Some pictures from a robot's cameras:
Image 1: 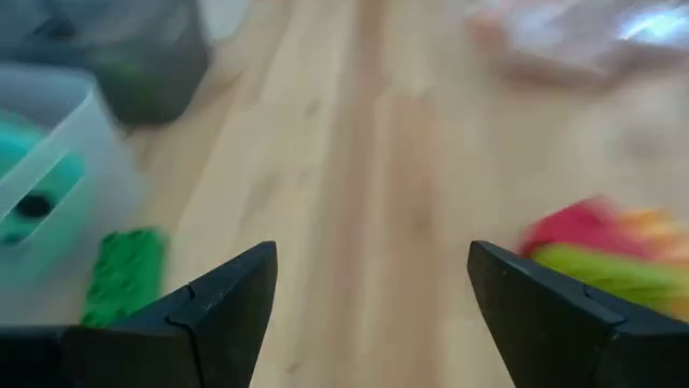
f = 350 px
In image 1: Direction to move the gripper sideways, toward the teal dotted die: left.
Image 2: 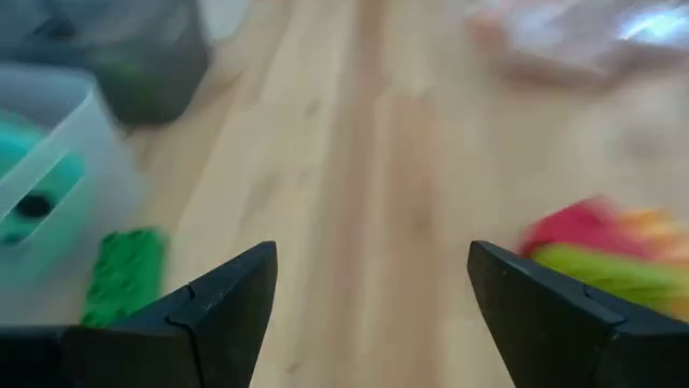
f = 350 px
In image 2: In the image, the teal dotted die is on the left.
